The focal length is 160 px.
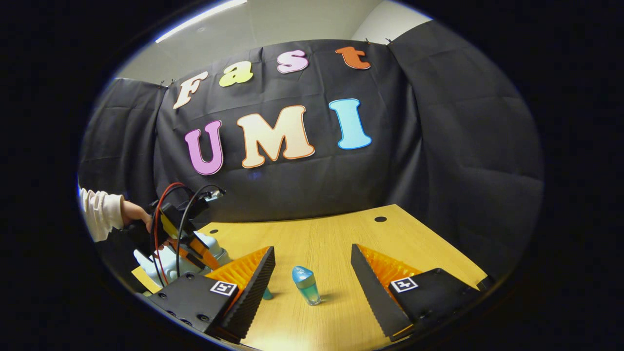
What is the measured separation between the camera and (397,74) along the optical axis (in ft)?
2.174

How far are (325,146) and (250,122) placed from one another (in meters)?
0.410

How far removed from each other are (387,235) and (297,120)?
0.691m

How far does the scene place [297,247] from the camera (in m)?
0.522

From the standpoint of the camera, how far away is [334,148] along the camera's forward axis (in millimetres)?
725

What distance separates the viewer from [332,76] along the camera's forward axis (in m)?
0.692

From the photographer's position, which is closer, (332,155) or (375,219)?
(375,219)

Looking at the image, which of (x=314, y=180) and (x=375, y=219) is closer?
(x=375, y=219)

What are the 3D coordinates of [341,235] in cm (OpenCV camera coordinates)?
(11.2, 23.7, 56.5)

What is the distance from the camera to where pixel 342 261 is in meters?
0.411

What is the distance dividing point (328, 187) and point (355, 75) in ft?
2.467

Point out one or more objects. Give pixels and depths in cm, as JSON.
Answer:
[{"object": "blue-green bottle", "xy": [305, 286], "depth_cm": 20.7}]

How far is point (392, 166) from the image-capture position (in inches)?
28.95

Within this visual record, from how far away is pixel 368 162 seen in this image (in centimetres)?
72.8

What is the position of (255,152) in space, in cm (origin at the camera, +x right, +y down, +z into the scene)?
(-28.0, -15.9, 73.3)

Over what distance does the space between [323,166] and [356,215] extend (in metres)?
0.308

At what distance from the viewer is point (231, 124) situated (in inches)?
28.19
